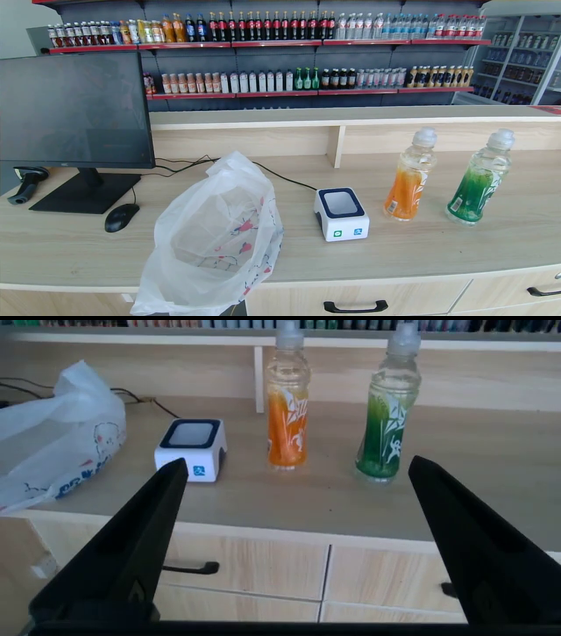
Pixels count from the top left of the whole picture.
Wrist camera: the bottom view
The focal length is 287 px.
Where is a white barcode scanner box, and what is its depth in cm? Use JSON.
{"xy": [191, 448], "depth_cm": 37.8}
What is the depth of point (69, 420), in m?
0.534
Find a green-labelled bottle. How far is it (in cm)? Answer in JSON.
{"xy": [391, 408], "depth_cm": 33.3}
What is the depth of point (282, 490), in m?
0.416
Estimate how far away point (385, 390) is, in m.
0.326
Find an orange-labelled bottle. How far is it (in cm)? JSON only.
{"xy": [287, 402], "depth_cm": 34.1}
